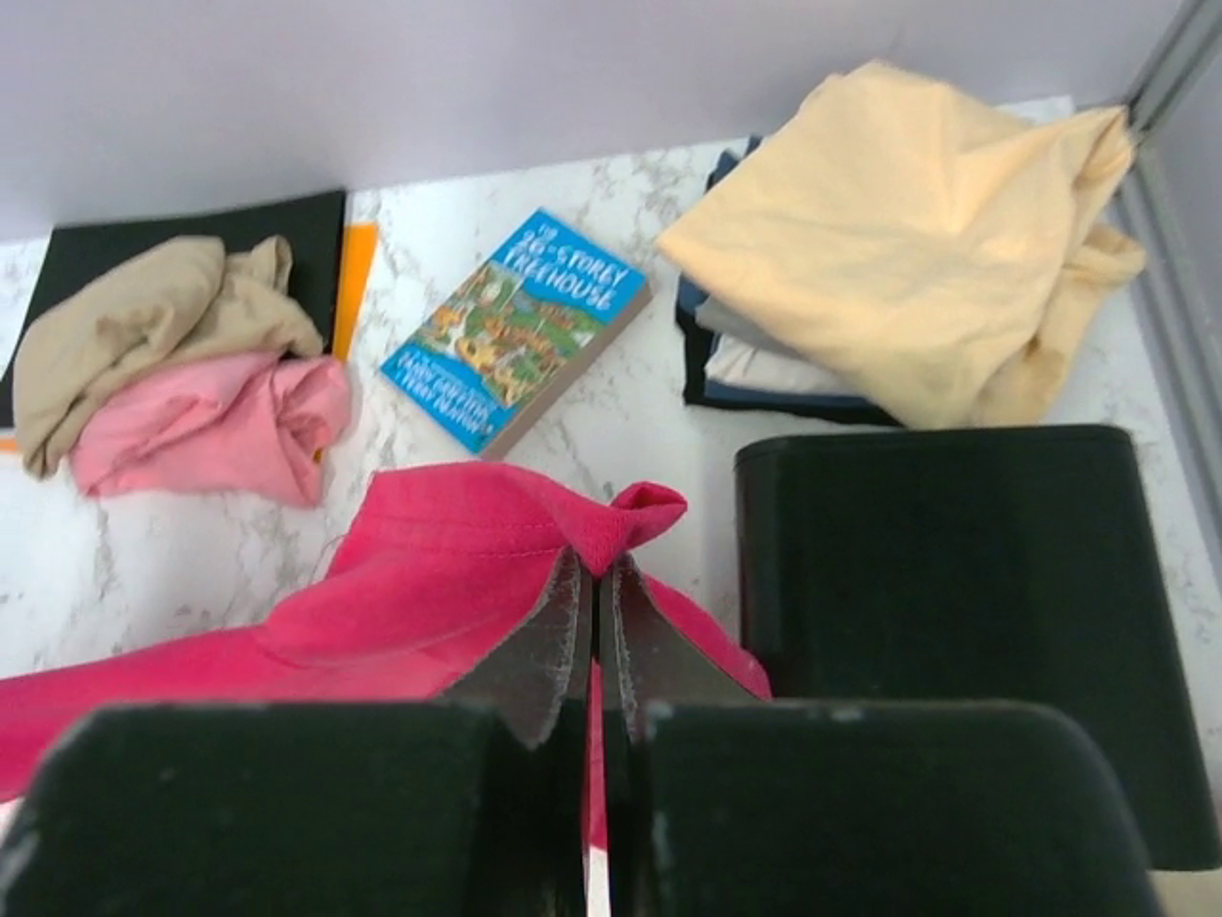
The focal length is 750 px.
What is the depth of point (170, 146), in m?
0.65
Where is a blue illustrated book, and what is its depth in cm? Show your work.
Location: (524, 325)
Opposite edges: (434, 418), (598, 247)
Size in the image = √((598 − 434)² + (418 − 247)²) = 237 px
Actual size ≈ 19.4 cm
Depth = focal length × actual size ÷ size in the image = 750 × 19.4 ÷ 237 = 61.4 cm
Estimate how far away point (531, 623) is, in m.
0.10
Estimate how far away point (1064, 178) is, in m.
0.44
